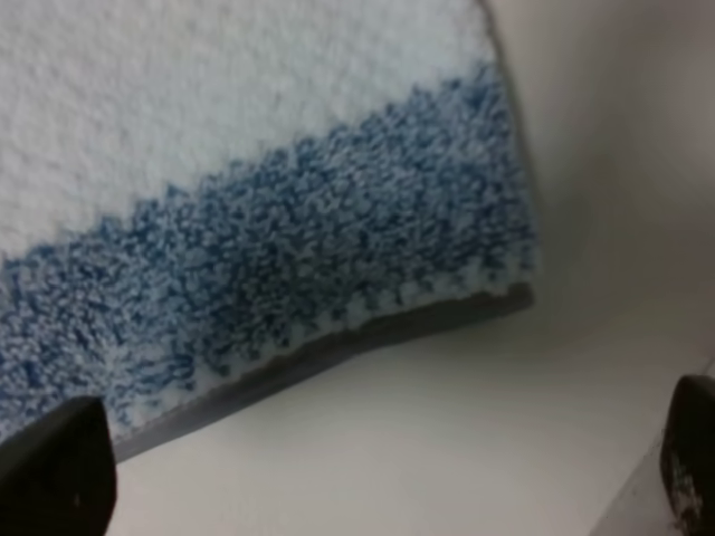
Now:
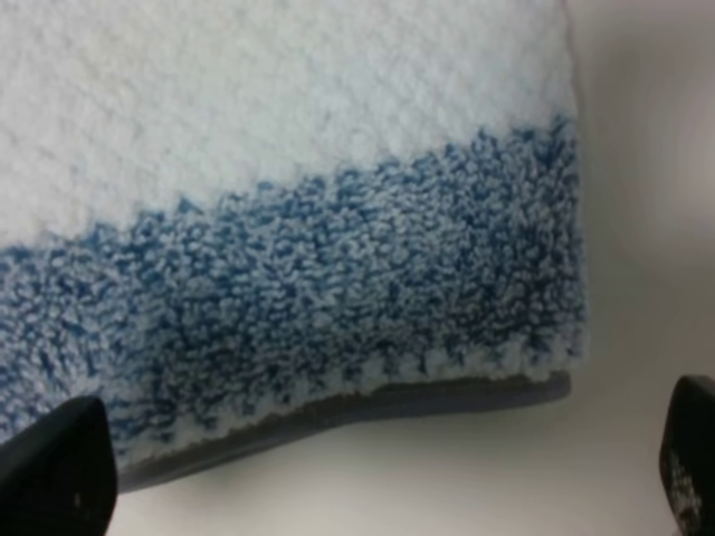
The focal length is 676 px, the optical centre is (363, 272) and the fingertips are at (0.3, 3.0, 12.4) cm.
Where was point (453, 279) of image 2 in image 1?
[413, 220]
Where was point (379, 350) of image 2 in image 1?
[359, 290]
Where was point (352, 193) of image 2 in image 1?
[310, 159]
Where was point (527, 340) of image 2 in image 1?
[483, 260]
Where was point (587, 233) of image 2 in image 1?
[525, 161]
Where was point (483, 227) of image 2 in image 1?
[431, 170]
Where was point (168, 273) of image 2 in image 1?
[168, 249]
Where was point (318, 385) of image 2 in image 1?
[312, 327]
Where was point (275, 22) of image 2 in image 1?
[221, 27]
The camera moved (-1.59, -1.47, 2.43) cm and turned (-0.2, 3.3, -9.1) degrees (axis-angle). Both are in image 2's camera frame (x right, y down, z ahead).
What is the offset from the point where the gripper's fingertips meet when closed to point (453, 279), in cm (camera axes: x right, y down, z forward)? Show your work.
Match in image 1: (413, 220)
Lens distortion: small
Corrected for the turn = (413, 220) rotated by (0.2, -3.3, 9.1) degrees = (382, 223)
Disparity in x = 382 - 453 = -71 px
Pixels from centre = 382 - 363 = 19 px
Depth = (focal length * move right - pixels from centre * move ahead) / disparity = (676 * (-1.59) - 19 * 2.43) / (-71) = (-1074.84 - 46.17) / (-71) = -1121.01 / (-71) = 15.8 cm
Right of the camera = (x - centre x) * depth / focal length = (453 - 363) * 15.8 / 676 = 2.1 cm
Down from the camera = (y - centre y) * depth / focal length = (279 - 272) * 15.8 / 676 = 0.2 cm
From the fingertips = (right, down, depth) - fingertips = (2.1, 0.2, 15.8) - (0.3, 3.0, 12.4) = (1.8, -2.8, 3.4) cm
If I closed now, would that point be between the fingertips? no
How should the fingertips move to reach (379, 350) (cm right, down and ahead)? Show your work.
Match in image 1: (359, 290)
Lens distortion: small
Corrected for the turn = (359, 290) rotated by (0.2, -3.3, 9.1) degrees = (318, 284)
Disparity in y = 284 - 350 = -66 px
Pixels from centre = 284 - 272 = 12 px
Depth = (focal length * move down - pixels from centre * move ahead) / disparity = (676 * (-1.47) - 12 * 2.43) / (-66) = (-993.72 - 29.16) / (-66) = -1022.88 / (-66) = 15.5 cm
Right of the camera = (x - centre x) * depth / focal length = (379 - 363) * 15.5 / 676 = 0.4 cm
Down from the camera = (y - centre y) * depth / focal length = (350 - 272) * 15.5 / 676 = 1.8 cm
From the fingertips = (right, down, depth) - fingertips = (0.4, 1.8, 15.5) - (0.3, 3.0, 12.4) = (0.1, -1.2, 3.1) cm
If I closed now, would that point be between the fingertips? no
